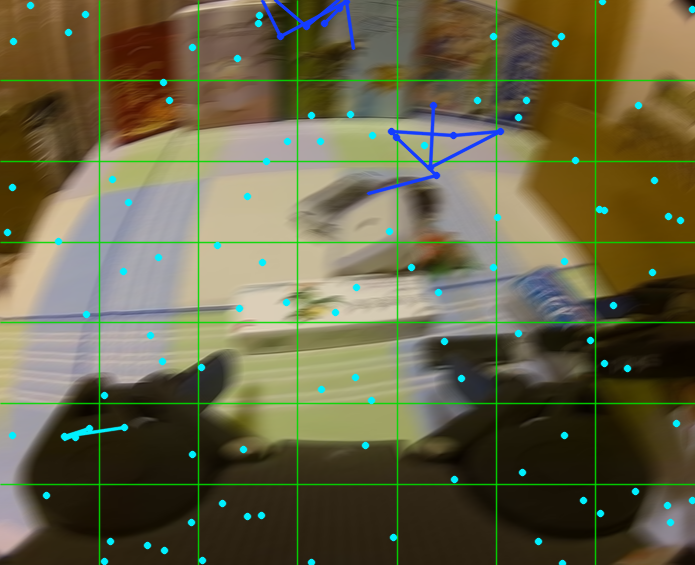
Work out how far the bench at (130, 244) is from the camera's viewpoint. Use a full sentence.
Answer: The camera sees the bench at (130, 244) at a depth of 24.7 cm.
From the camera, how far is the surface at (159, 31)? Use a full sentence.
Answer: The estimated depth of the surface at (159, 31) from the camera is 28.4 cm.
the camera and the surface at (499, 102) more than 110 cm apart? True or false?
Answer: False.
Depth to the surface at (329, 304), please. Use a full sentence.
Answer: Relative to the camera, the surface at (329, 304) sits at a depth of 19.7 cm.
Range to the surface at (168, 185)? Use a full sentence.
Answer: In camera coordinates, the surface at (168, 185) has a depth of 30.7 cm.
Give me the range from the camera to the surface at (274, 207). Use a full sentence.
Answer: The surface at (274, 207) is at a depth of 29.2 cm.
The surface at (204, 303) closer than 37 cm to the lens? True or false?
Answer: True.
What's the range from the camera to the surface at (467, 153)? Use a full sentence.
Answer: The depth of the surface at (467, 153) is 42.0 cm.
